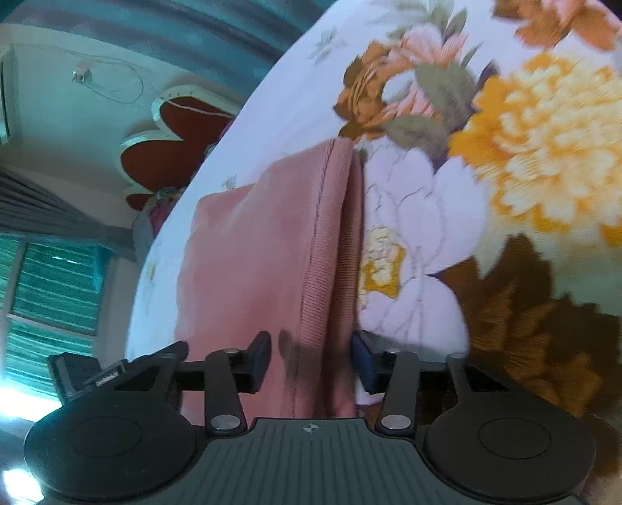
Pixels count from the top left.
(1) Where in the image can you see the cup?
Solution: I can't find the cup in this picture.
(2) Is the spot at pixel 502,227 more distant from the camera than 70 mm?
Solution: yes
(3) Point to the bedsheet, then give the depth in mm.
Solution: 524,155, 102 mm
(4) Of the two, the spot at pixel 484,144 and the spot at pixel 241,80, which one is farther back?
Solution: The spot at pixel 241,80 is more distant.
